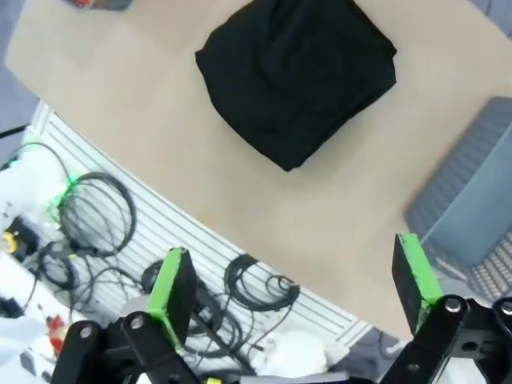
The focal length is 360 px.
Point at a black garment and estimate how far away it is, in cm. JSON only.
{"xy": [299, 59], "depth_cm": 48.3}
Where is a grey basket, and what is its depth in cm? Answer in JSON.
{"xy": [492, 213], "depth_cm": 60.7}
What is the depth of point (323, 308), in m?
0.846
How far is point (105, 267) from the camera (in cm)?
83.6
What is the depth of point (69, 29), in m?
0.541
